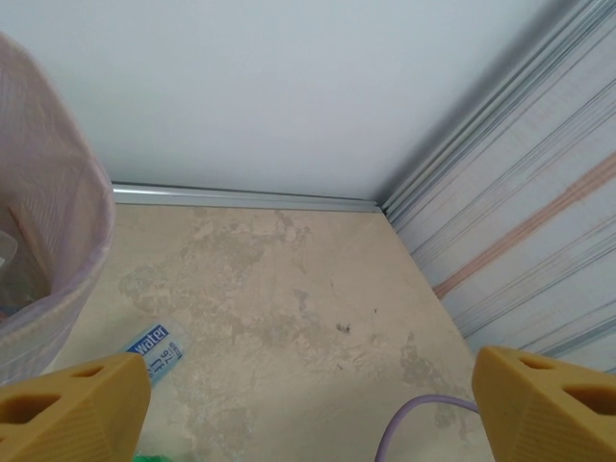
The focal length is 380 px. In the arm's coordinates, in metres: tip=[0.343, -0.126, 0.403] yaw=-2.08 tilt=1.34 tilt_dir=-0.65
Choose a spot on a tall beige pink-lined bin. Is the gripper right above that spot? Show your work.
Tall beige pink-lined bin: pixel (56, 192)
Where the gripper would land: below the image
Offset right in the image ≈ -0.113 m
Offset up in the image ≈ 0.150 m
Image right, in the arm's axes = (cos(yaw), sin(yaw)) = (cos(-2.08), sin(-2.08)) = (-0.487, -0.873)
Image up, in the arm's axes = (-sin(yaw), cos(yaw)) = (0.873, -0.487)
Move = offset right × image right + offset up × image up = -0.113 × (-0.487, -0.873) + 0.150 × (0.873, -0.487) = (0.186, 0.026) m
Target = tip + move = (0.343, -0.126) + (0.186, 0.026) = (0.529, -0.100) m
Length of the move = √(0.186² + 0.026²) = 0.188 m
Lined up (within 0.02 m)? 0.188 ≥ 0.02, so no
